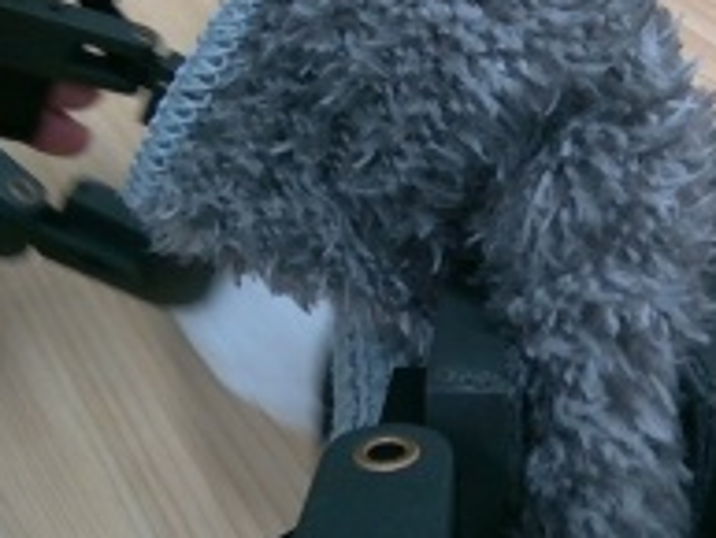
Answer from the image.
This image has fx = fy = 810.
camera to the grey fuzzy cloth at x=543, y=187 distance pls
0.08 meters.
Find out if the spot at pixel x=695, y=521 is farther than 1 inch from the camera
yes
